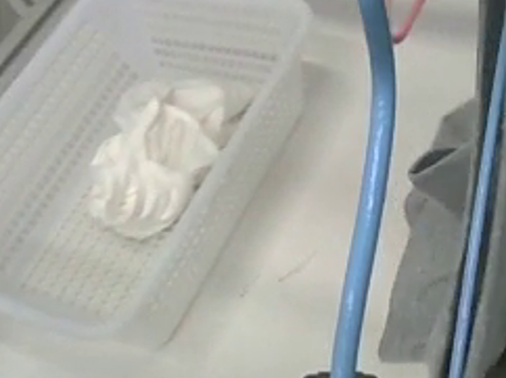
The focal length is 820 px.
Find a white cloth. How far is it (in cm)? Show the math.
Pixel: (159, 157)
Edges: (115, 233), (195, 79)
Apparent size = sqrt((195 - 115)^2 + (233 - 79)^2) = 174 px
Real size ≈ 16.1 cm
Depth = focal length * real size / apparent size = 820 * 16.1 / 174 = 75.9 cm
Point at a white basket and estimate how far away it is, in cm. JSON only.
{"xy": [243, 15], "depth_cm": 73.8}
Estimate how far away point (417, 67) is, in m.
0.775
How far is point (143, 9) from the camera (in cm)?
79.5
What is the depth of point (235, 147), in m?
0.640
